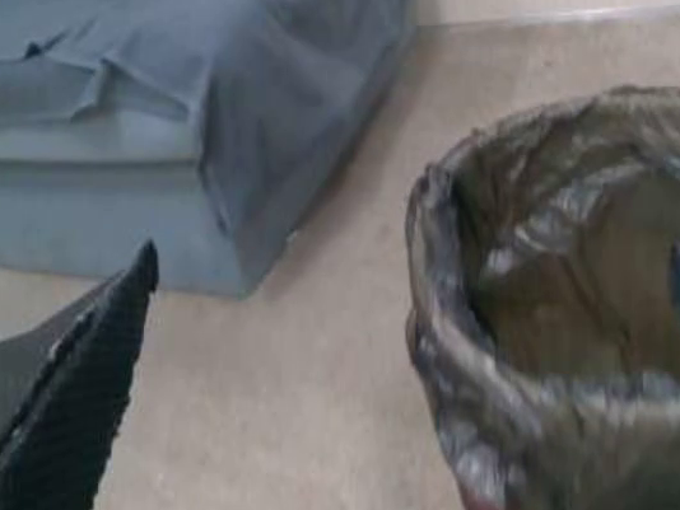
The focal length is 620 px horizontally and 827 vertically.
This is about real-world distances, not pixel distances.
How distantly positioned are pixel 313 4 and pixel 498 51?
0.555 m

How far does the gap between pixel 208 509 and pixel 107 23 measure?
1.613ft

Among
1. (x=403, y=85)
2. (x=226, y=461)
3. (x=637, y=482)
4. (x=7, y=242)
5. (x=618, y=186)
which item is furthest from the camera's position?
(x=403, y=85)

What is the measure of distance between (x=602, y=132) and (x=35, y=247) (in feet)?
3.016

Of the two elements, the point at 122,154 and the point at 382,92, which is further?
the point at 382,92

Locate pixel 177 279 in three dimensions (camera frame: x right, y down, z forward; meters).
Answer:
(-0.240, 0.028, 0.939)

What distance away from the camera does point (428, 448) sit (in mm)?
662

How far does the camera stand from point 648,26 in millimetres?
1240

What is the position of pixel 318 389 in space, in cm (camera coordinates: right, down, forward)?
(-2.5, 12.3, 75.9)

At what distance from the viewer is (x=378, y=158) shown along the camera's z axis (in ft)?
3.676

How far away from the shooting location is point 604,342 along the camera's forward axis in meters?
0.511

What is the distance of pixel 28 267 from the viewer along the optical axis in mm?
1104

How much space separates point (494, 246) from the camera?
513 millimetres

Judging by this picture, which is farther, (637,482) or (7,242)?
(7,242)

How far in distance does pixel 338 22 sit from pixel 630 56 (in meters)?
0.588

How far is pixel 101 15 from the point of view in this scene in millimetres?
878

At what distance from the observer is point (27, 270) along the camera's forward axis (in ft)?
3.654

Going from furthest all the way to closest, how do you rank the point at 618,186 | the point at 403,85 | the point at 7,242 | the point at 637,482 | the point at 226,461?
1. the point at 403,85
2. the point at 7,242
3. the point at 226,461
4. the point at 618,186
5. the point at 637,482

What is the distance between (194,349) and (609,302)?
1.800 feet

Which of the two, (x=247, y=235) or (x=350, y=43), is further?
(x=350, y=43)

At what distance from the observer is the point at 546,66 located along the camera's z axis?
1.223m

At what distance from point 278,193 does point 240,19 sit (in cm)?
18.8

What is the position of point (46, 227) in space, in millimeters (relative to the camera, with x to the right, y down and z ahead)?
(-471, -33, 1017)
